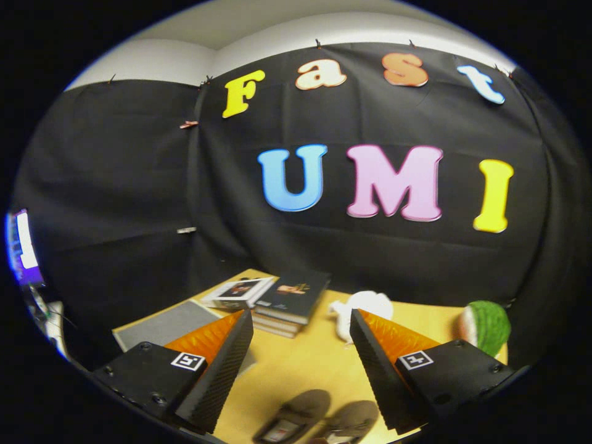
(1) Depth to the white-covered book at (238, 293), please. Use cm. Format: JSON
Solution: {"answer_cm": 60.2}
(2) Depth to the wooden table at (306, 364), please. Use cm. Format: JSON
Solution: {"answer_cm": 37.7}
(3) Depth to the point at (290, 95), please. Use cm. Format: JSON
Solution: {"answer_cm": 77.8}
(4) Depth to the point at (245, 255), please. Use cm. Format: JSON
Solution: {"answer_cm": 106.8}
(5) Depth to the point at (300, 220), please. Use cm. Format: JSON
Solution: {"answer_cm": 88.2}
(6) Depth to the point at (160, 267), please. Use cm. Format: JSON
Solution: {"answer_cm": 95.1}
